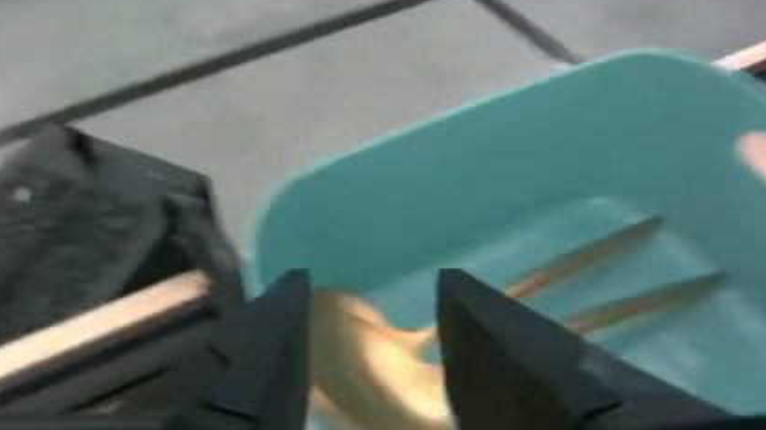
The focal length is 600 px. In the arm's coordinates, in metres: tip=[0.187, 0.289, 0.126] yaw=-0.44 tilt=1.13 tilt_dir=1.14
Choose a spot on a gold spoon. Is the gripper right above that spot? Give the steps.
Gold spoon: pixel (373, 381)
Spot straight below the gripper: (367, 399)
Error right in the image ≈ 0.001 m
Error up in the image ≈ 0.004 m
Image right, in the arm's axes = (cos(yaw), sin(yaw)) = (cos(-0.44), sin(-0.44)) = (0.905, -0.426)
Image up, in the arm's axes = (-sin(yaw), cos(yaw)) = (0.426, 0.905)
Move = error right × image right + error up × image up = 0.001 × (0.905, -0.426) + 0.004 × (0.426, 0.905) = (0.003, 0.003) m
New position = tip + move = (0.187, 0.289) + (0.003, 0.003) = (0.190, 0.292) m
Length of the move = √(0.003² + 0.003²) = 0.004 m
Lined up (within 0.02 m)? 0.004 < 0.02, so yes
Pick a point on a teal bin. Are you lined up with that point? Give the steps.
Teal bin: pixel (608, 171)
Spot straight below the gripper: (367, 399)
Error right in the image ≈ 0.121 m
Error up in the image ≈ 0.139 m
Image right, in the arm's axes = (cos(yaw), sin(yaw)) = (cos(-0.44), sin(-0.44)) = (0.905, -0.426)
Image up, in the arm's axes = (-sin(yaw), cos(yaw)) = (0.426, 0.905)
Move = error right × image right + error up × image up = 0.121 × (0.905, -0.426) + 0.139 × (0.426, 0.905) = (0.169, 0.074) m
New position = tip + move = (0.187, 0.289) + (0.169, 0.074) = (0.356, 0.363) m
Length of the move = √(0.169² + 0.074²) = 0.184 m
Lined up (within 0.02 m)? 0.184 ≥ 0.02, so no
